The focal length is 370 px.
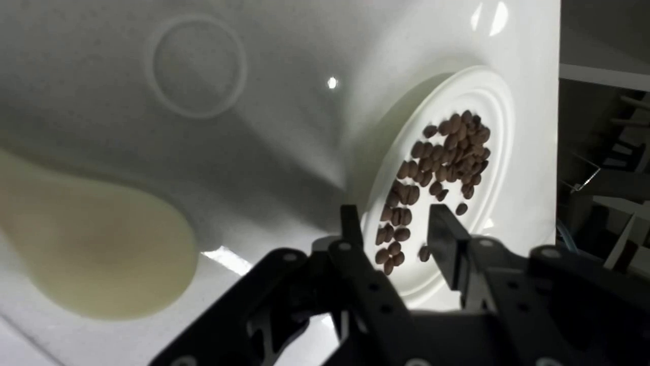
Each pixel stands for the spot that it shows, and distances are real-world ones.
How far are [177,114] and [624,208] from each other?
5533mm

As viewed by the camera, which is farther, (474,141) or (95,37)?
(474,141)

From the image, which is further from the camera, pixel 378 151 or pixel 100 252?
pixel 378 151

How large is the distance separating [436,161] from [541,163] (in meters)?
0.206

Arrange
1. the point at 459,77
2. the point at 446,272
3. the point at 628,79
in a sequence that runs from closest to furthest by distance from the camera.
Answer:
the point at 446,272 < the point at 459,77 < the point at 628,79

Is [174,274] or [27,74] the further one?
[174,274]

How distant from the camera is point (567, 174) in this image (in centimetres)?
412.4

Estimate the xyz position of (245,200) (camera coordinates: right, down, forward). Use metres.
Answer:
(-0.030, 0.005, 0.137)

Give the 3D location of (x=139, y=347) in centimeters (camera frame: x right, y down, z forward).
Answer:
(-6.5, 5.6, 12.9)

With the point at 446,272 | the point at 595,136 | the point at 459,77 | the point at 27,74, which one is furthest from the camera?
the point at 595,136

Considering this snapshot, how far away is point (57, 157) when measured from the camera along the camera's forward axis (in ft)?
0.308

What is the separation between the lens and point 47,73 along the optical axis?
0.086 m

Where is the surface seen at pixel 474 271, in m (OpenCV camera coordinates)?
(0.048, 0.028, 0.121)

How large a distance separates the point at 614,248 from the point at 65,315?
5583 mm

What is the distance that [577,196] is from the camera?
4.178 metres

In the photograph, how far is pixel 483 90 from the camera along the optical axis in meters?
0.198

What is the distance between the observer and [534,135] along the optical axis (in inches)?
12.31

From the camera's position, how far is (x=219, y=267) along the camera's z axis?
0.458 ft

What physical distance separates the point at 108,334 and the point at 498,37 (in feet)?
0.771

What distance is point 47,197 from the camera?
91 mm

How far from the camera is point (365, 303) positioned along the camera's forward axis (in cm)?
9.0

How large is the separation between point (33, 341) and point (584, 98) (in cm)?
442.9

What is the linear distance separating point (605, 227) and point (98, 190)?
566.3cm
